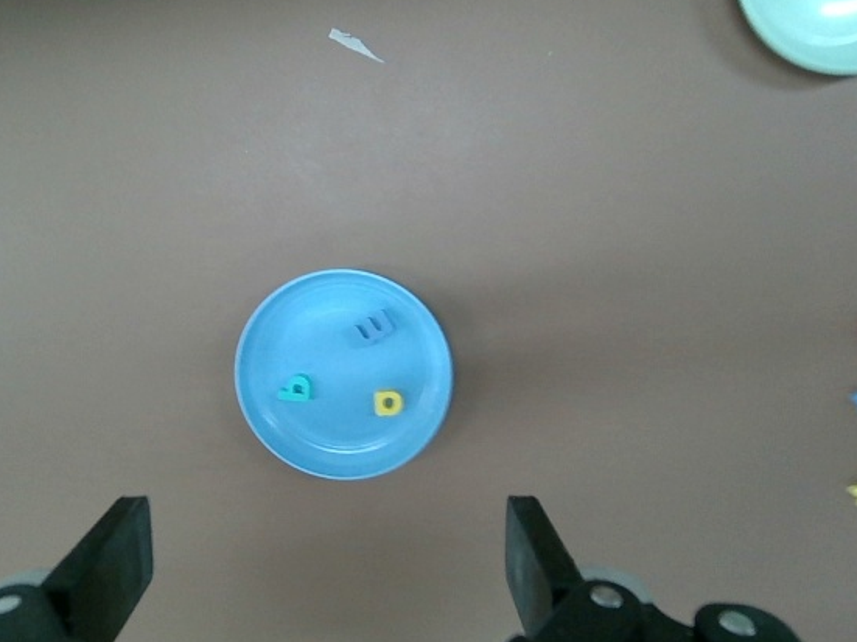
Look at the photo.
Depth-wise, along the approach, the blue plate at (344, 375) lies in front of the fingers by 40.2 centimetres.
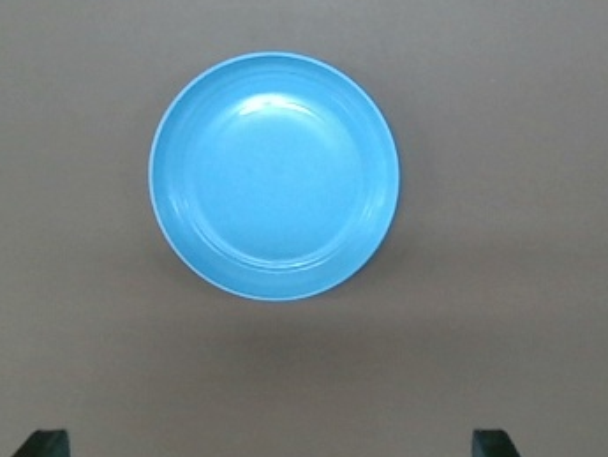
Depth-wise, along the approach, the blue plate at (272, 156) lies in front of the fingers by 39.9 centimetres.
